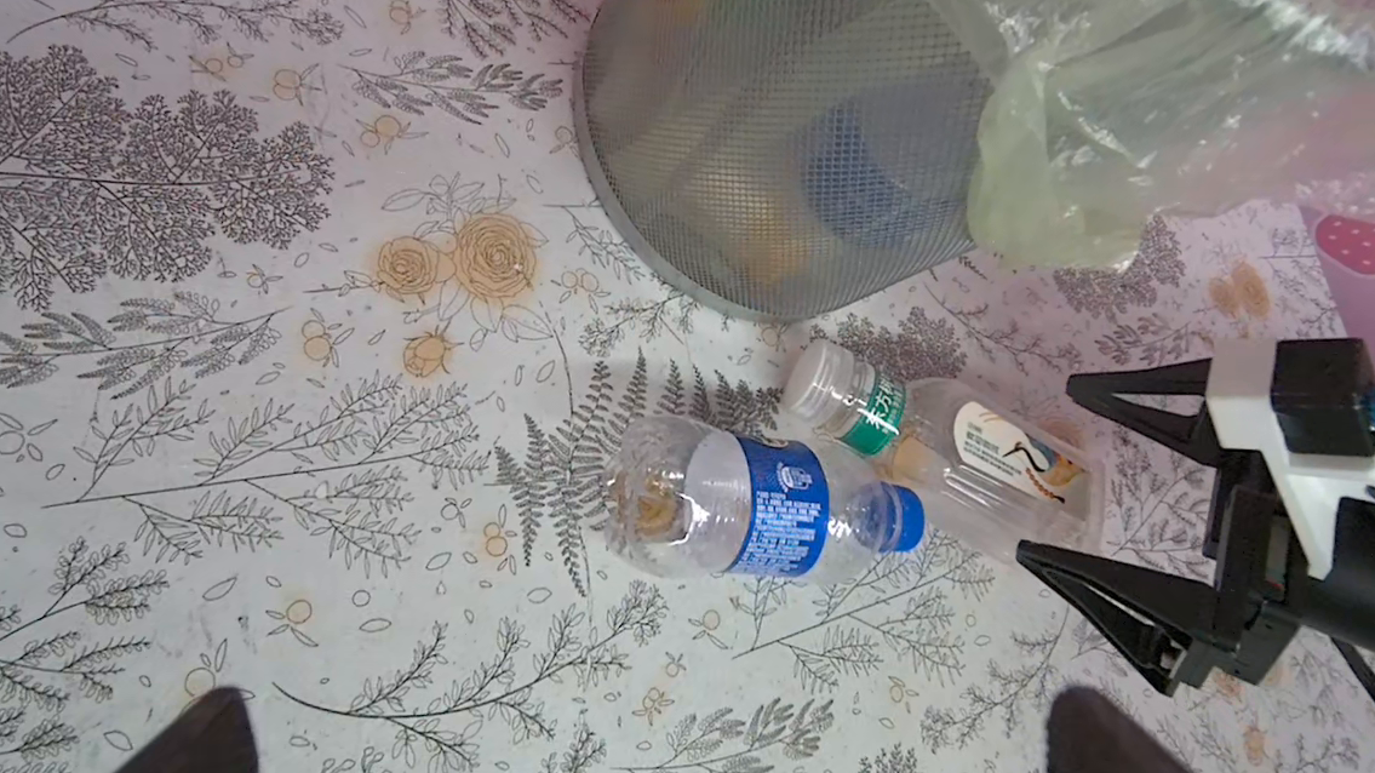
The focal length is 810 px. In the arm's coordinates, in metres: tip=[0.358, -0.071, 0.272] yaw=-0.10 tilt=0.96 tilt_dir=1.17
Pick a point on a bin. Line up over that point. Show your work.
Bin: pixel (788, 33)
Spot straight below the gripper: (389, 695)
Error right in the image ≈ 0.088 m
Error up in the image ≈ 0.192 m
Image right, in the arm's axes = (cos(yaw), sin(yaw)) = (cos(-0.10), sin(-0.10)) = (0.995, -0.100)
Image up, in the arm's axes = (-sin(yaw), cos(yaw)) = (0.100, 0.995)
Move = error right * image right + error up * image up = 0.088 * (0.995, -0.100) + 0.192 * (0.100, 0.995) = (0.107, 0.182) m
Goal = tip + move = (0.358, -0.071) + (0.107, 0.182) = (0.465, 0.111) m
Distance to move = sqrt(0.107^2 + 0.182^2) = 0.211 m
Lined up to begin with (within 0.02 m)? 0.211 >= 0.02, so no
